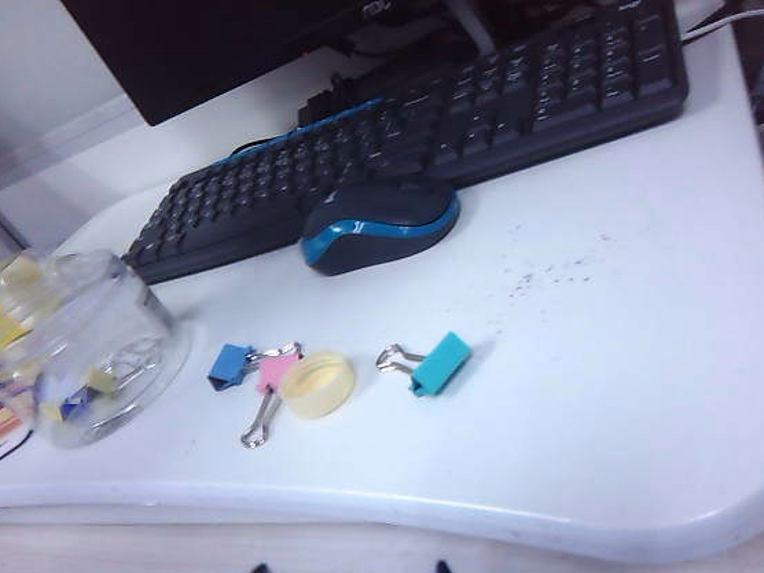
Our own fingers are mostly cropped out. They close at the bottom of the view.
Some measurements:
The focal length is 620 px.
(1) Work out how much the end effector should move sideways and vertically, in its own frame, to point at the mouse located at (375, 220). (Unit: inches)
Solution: 0.7 in left, 1.8 in down
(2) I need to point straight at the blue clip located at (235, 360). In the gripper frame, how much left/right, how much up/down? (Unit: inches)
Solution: 3.6 in left, 4.2 in down
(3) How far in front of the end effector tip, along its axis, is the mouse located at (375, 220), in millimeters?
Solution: 257 mm
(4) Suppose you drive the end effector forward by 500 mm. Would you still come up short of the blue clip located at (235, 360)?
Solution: no
